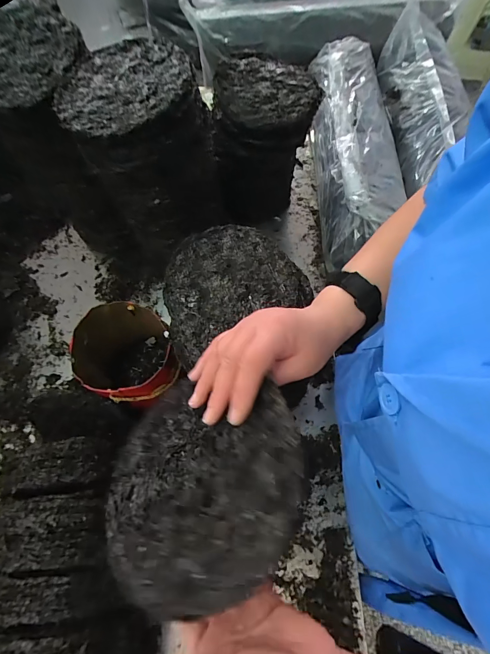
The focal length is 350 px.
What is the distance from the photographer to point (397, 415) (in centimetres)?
22.1

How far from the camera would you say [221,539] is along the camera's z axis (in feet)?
0.838

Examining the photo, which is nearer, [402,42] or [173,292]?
[173,292]

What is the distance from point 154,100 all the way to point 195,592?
0.537 m

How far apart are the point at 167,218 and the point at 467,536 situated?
0.580 metres

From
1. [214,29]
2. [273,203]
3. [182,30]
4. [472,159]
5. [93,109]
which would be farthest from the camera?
[182,30]

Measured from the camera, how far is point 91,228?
779mm

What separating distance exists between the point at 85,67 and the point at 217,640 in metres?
0.700

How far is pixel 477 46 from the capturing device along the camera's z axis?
1.995 metres

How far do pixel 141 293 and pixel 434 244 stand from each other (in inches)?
26.40

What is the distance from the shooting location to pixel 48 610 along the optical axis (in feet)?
1.308

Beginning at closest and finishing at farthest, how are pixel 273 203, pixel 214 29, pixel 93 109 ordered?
pixel 93 109, pixel 273 203, pixel 214 29

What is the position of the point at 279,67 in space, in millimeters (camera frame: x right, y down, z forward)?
(69, -514, 685)

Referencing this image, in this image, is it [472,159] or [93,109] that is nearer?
[472,159]

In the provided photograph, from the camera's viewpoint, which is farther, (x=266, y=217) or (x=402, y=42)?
(x=402, y=42)

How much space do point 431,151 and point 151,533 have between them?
97.3 centimetres

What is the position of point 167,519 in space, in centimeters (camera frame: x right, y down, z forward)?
(-6.3, 15.8, 28.4)

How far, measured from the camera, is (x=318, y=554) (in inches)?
22.83

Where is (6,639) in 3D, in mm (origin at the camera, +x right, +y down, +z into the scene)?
(-266, 349, 386)

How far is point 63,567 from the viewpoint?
42.3cm

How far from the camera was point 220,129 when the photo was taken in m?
0.685

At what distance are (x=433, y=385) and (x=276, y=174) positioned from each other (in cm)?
68.2

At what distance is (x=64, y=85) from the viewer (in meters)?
0.495
